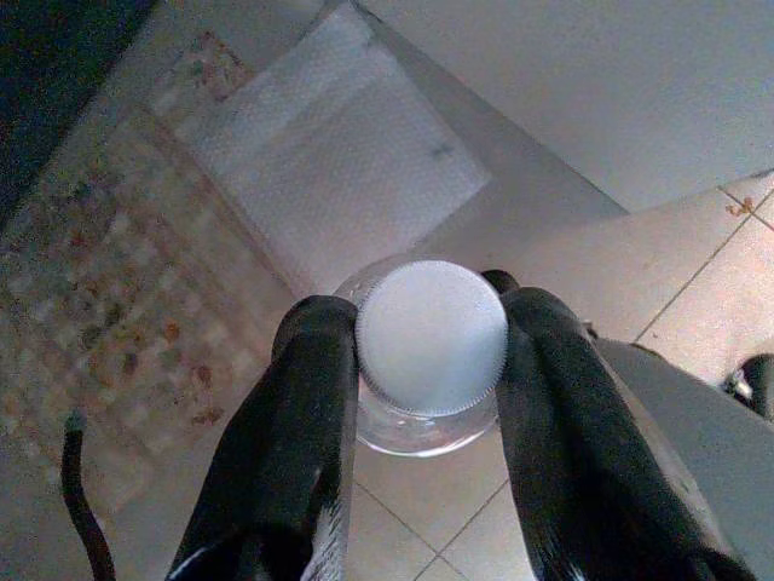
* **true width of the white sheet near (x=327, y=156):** 27.9 cm
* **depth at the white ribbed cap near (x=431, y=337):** 8.6 cm
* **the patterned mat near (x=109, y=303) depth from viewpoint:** 68.8 cm
